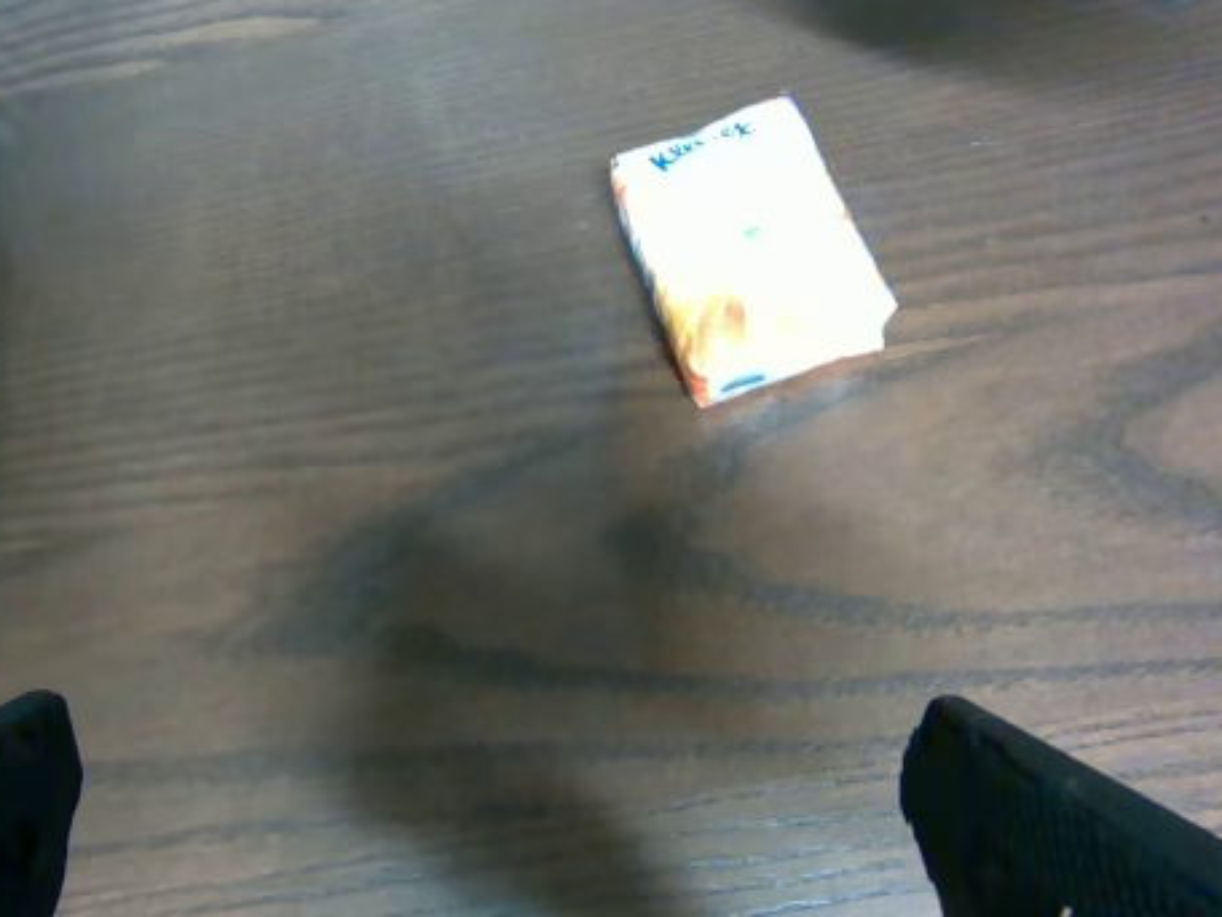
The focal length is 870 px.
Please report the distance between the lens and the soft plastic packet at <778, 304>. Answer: In camera coordinates, the soft plastic packet at <778, 304> has a depth of 224 millimetres.
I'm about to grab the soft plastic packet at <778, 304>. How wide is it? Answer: Side to side, the width of the soft plastic packet at <778, 304> is about 54 millimetres.
